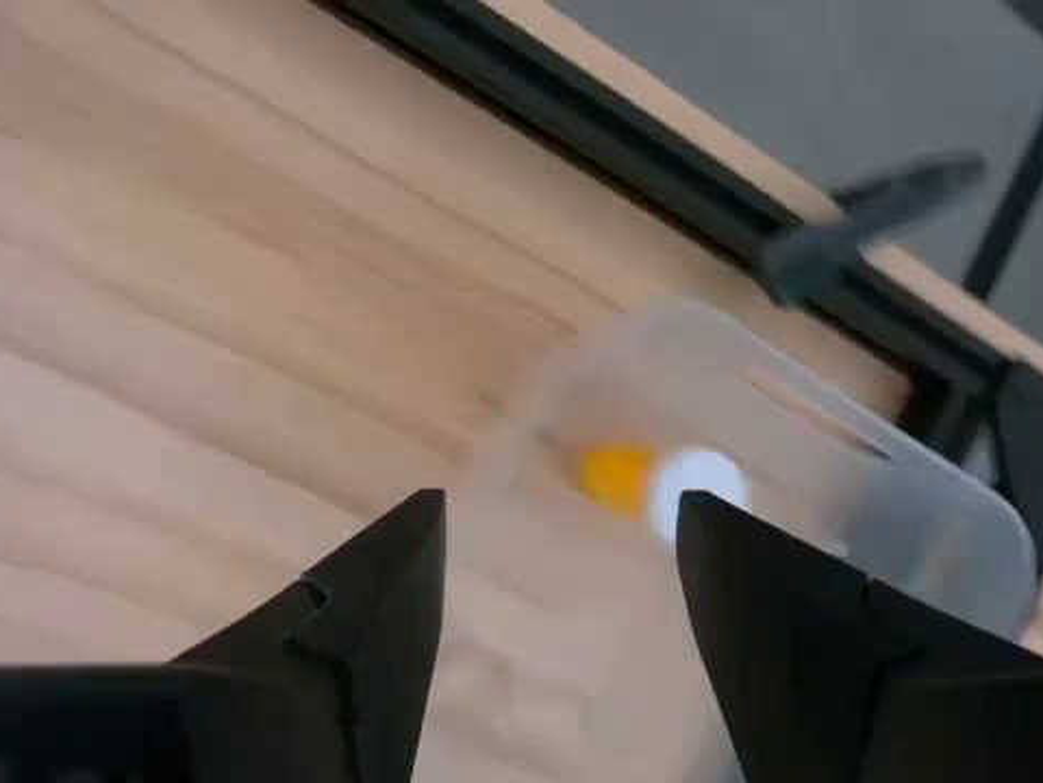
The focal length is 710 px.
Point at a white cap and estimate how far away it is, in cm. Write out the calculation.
Pixel: (694, 468)
Endpoints: (645, 508), (738, 469)
Size in the image = sqrt((738 - 645)**2 + (508 - 469)**2) = 101 px
Real size ~ 2.8 cm
Depth = focal length * real size / size in the image = 710 * 2.8 / 101 = 19.7 cm
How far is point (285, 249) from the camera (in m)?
0.216
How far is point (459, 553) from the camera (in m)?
0.234
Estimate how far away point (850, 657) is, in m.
0.063
